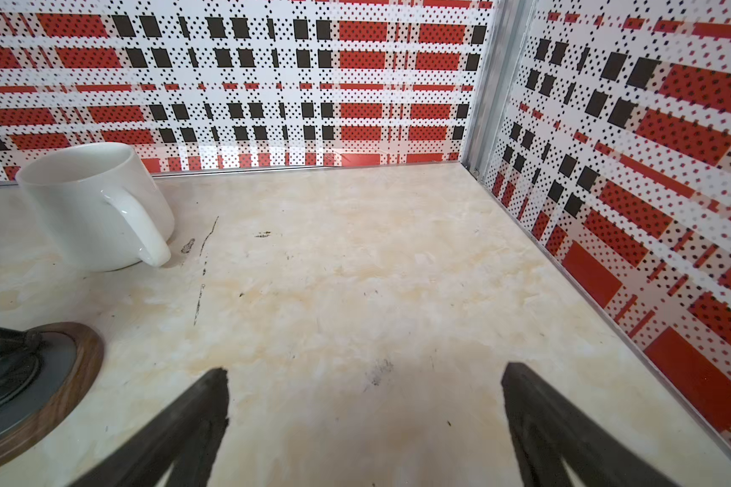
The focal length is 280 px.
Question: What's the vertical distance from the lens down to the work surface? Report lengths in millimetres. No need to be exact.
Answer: 203 mm

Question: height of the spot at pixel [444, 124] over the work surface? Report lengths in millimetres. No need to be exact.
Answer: 43 mm

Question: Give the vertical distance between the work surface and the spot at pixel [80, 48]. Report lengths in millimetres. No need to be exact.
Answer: 141 mm

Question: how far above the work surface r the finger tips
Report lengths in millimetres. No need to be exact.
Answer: 105 mm

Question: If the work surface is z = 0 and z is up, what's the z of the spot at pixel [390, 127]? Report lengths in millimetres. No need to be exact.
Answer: 38 mm

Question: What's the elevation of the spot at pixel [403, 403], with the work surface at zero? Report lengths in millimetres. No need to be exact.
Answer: 0 mm

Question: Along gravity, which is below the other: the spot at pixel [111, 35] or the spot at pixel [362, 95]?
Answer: The spot at pixel [362, 95]

